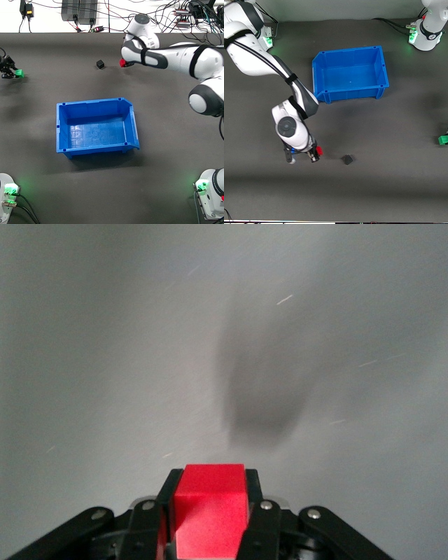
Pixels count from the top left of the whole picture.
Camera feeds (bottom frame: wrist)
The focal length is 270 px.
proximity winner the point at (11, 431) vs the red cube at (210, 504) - The red cube at (210, 504)
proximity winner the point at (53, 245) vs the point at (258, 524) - The point at (258, 524)
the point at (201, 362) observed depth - 201 mm
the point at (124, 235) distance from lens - 189 mm
